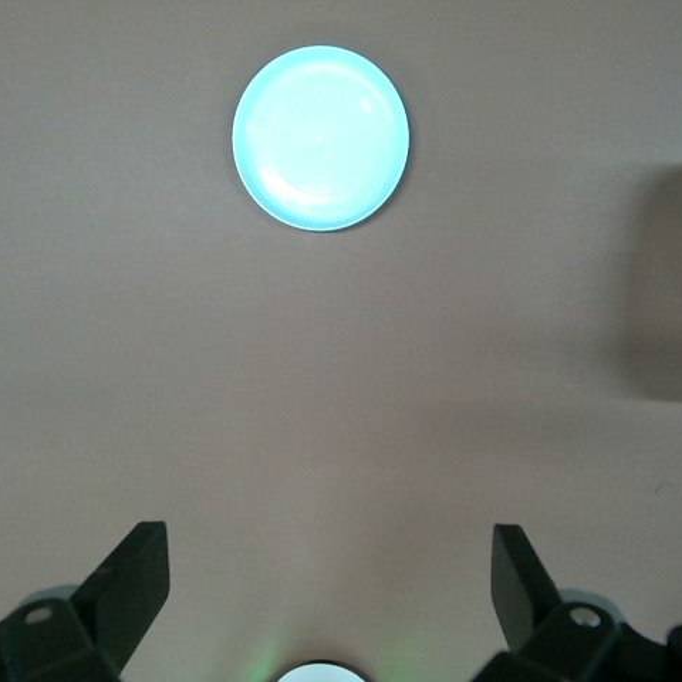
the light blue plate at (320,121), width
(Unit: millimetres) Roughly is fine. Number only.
183
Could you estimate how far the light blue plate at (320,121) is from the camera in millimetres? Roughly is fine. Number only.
579
